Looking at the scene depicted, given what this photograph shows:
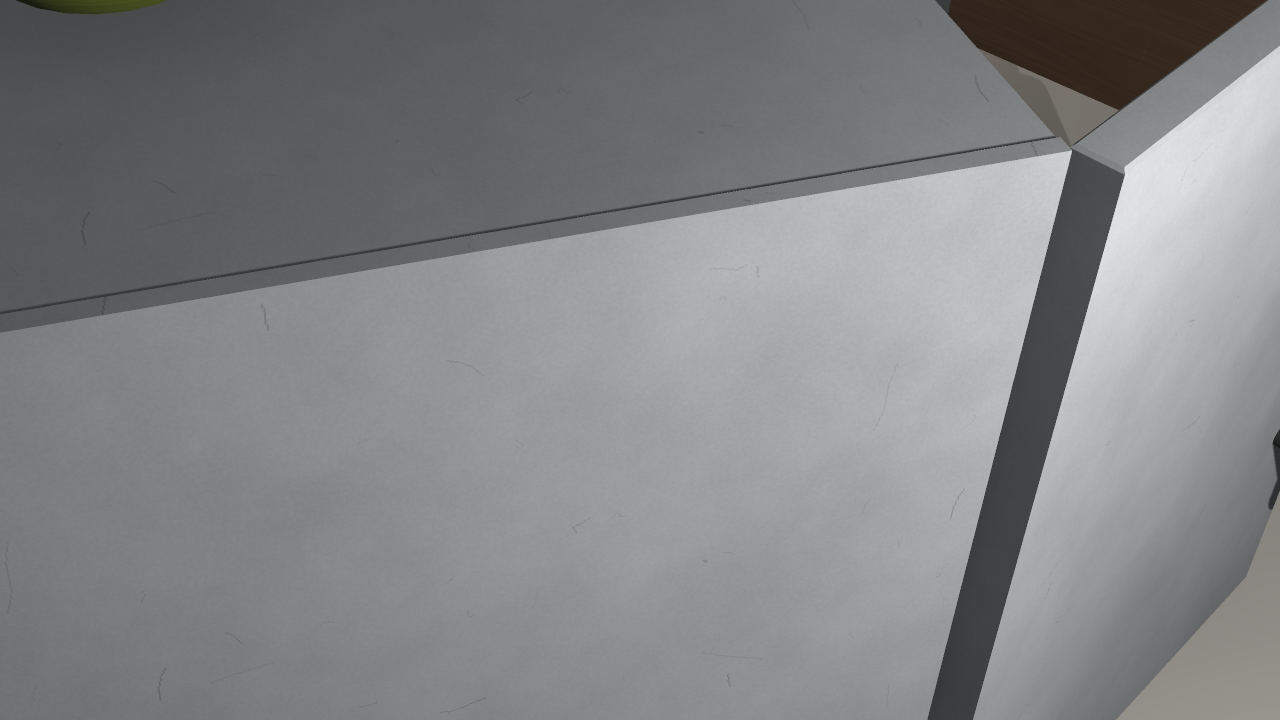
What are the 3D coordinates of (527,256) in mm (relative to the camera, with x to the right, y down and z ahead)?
(-22, -20, 388)

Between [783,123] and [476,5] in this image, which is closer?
[783,123]

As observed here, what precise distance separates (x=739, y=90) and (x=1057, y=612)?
20.3 cm

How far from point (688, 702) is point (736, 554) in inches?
2.11

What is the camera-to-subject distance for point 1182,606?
2.237ft

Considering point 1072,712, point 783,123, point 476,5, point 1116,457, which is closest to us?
point 783,123

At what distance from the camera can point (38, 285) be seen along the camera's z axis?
367 mm

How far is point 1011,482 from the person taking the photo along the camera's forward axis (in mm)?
487

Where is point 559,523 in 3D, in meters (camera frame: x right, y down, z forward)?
(-0.018, 0.037, 0.443)

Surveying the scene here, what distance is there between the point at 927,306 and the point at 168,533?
17.2cm

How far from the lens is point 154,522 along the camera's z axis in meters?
0.399

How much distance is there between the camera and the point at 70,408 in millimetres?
373

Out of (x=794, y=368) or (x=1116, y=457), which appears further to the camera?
(x=1116, y=457)

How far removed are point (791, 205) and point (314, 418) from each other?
0.107 m

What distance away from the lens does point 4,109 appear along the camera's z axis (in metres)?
0.409

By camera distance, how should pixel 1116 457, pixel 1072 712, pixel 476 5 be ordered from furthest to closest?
pixel 1072 712, pixel 1116 457, pixel 476 5

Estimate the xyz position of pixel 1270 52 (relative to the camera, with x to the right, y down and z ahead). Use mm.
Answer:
(148, -72, 460)

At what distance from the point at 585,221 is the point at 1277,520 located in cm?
47.1

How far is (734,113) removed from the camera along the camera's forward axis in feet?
1.398

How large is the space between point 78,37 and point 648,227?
13.8 cm

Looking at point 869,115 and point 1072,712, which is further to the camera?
point 1072,712

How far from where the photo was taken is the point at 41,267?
14.62 inches

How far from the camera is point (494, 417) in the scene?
414 mm
